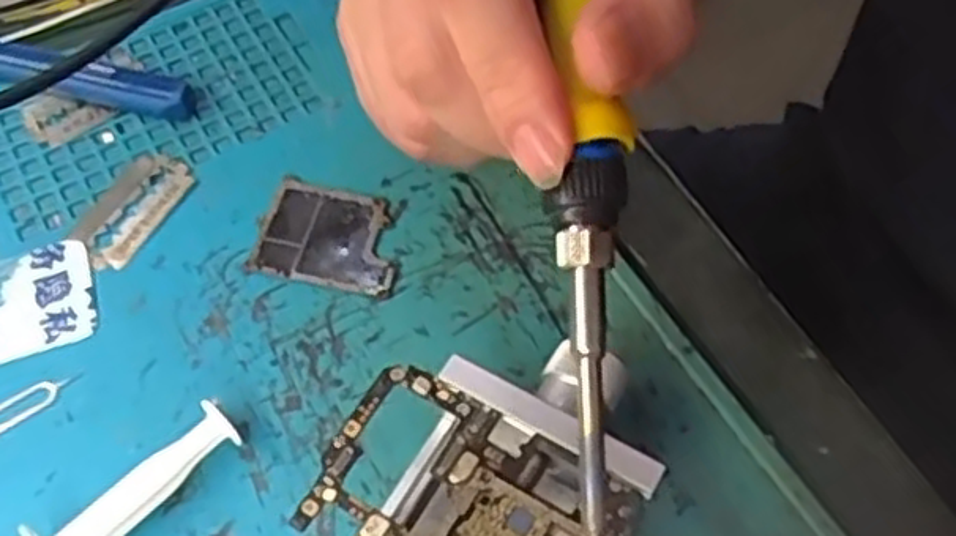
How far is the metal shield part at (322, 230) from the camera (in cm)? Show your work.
Opposite edges: (259, 235), (397, 267)
Real size ≈ 4.2 cm
Size in the image = sqrt((397 - 259)^2 + (267 - 235)^2) = 142 px
Focal length ≈ 980 px
Depth = focal length * real size / size in the image = 980 * 4.2 / 142 = 29.0 cm
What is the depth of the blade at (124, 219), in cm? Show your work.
Opposite edges: (184, 161), (90, 262)
Real size ≈ 4.2 cm
Size in the image = sqrt((184 - 90)^2 + (262 - 161)^2) = 138 px
Depth = focal length * real size / size in the image = 980 * 4.2 / 138 = 29.8 cm
